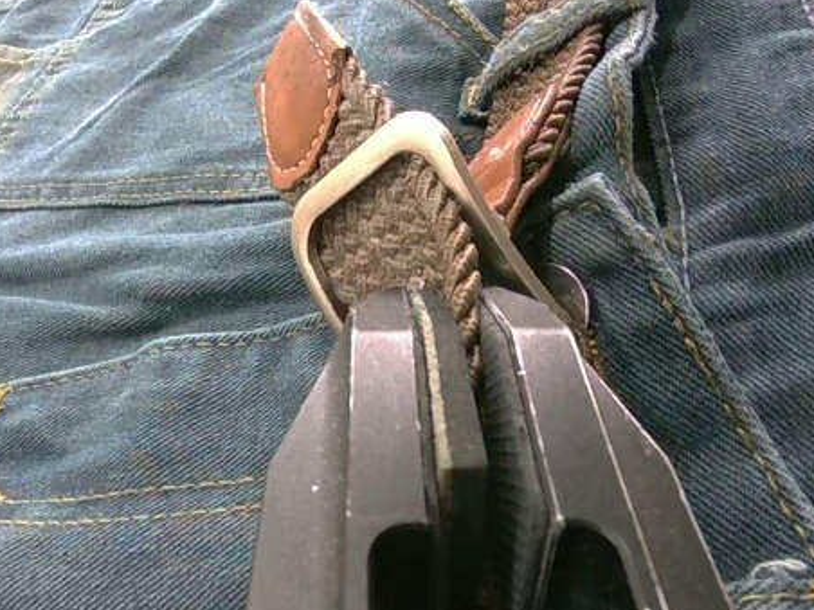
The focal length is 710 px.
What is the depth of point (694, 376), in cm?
10.9
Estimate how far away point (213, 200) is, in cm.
20.5
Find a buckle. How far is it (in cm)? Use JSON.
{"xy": [418, 134], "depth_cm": 10.1}
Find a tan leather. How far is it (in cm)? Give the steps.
Pixel: (298, 89)
Opposite edges: (274, 185), (319, 15)
Size in the image = sqrt((319 - 274)^2 + (185 - 15)^2) = 176 px
Physical size: about 3.2 cm
Distance = focal length * physical size / size in the image = 710 * 3.2 / 176 = 12.9 cm
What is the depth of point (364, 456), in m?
0.061
